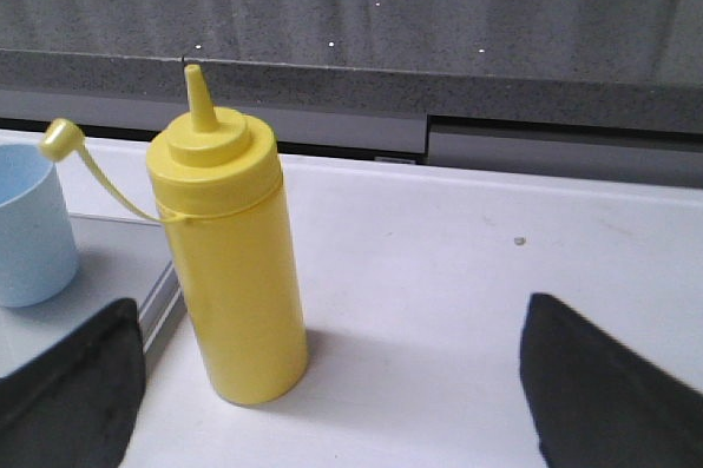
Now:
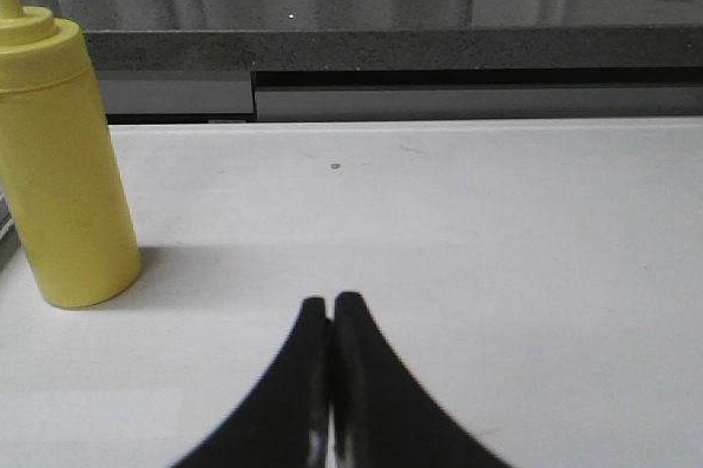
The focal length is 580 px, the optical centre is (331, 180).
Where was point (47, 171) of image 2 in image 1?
[229, 286]
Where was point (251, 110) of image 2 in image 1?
[422, 149]
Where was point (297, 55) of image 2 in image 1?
[486, 102]
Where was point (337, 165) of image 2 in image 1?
[522, 240]
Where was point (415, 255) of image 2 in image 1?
hidden
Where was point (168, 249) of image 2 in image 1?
[334, 336]
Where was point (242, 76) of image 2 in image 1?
[418, 117]
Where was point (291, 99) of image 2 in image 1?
[470, 143]
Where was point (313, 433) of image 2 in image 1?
on the gripper
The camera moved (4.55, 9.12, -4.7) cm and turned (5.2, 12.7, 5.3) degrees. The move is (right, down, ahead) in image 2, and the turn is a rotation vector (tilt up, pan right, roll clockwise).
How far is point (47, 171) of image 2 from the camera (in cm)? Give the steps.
Match in image 1: (229, 286)
Lens distortion: small
With the camera's turn undone = (229, 286) rotated by (-5.2, -12.7, -5.3) degrees = (99, 367)
Disparity in y = 367 − 171 = 196 px
Pixels from centre = 367 − 180 = 187 px
Depth = (focal length × move down − pixels from centre × move ahead) / disparity = (580 × 9.12 − 187 × (-4.7)) / 196 = (5289.6 − (-878.9)) / 196 = 6168.5 / 196 = 31.5 cm
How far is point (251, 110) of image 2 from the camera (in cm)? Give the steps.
Match in image 1: (422, 149)
Lens distortion: small
With the camera's turn undone = (422, 149) rotated by (-5.2, -12.7, -5.3) degrees = (292, 200)
Disparity in y = 200 − 110 = 90 px
Pixels from centre = 200 − 180 = 20 px
Depth = (focal length × move down − pixels from centre × move ahead) / disparity = (580 × 9.12 − 20 × (-4.7)) / 90 = (5289.6 − (-94)) / 90 = 5383.6 / 90 = 59.8 cm
